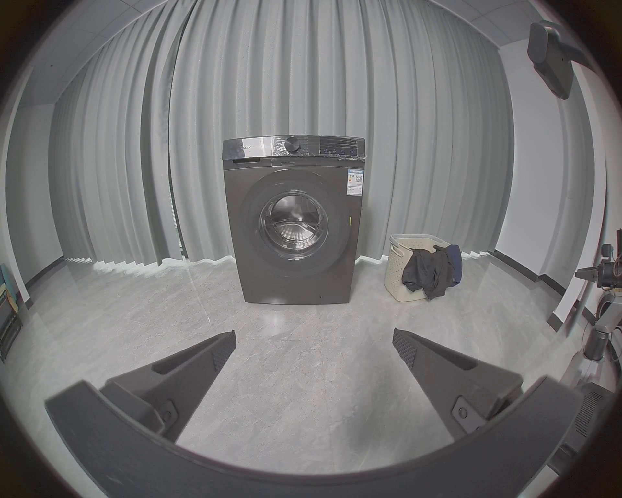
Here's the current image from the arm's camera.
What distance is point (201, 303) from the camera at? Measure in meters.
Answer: 0.901 metres
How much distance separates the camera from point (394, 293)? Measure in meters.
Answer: 0.969 metres
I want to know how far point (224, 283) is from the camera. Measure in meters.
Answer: 1.109 metres
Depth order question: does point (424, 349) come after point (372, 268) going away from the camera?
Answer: no
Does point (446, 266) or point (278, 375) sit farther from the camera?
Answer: point (446, 266)
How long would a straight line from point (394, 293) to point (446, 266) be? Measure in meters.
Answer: 0.352 metres
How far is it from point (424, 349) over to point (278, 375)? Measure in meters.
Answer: 0.688 metres
